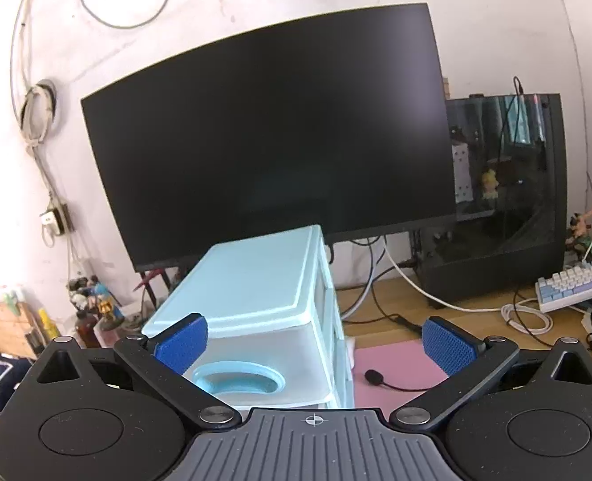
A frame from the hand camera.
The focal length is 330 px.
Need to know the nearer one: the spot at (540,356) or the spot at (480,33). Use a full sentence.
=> Comparing the spot at (540,356) and the spot at (480,33), the smaller distance from the camera belongs to the spot at (540,356).
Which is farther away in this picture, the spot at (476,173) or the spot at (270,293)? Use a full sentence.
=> Of the spot at (476,173) and the spot at (270,293), the more distant from the viewpoint is the spot at (476,173).
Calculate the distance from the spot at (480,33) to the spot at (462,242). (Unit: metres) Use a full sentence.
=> distance from the spot at (480,33) to the spot at (462,242) is roughly 0.505 meters
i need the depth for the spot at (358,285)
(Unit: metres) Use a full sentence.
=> The estimated depth of the spot at (358,285) from the camera is 0.817 meters.
